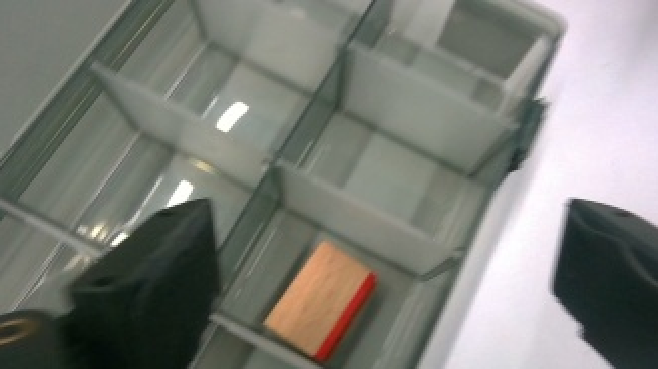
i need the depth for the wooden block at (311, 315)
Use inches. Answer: 5.8 in
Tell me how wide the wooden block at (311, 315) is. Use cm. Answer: 2.4 cm
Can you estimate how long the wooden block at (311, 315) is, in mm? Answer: 35 mm
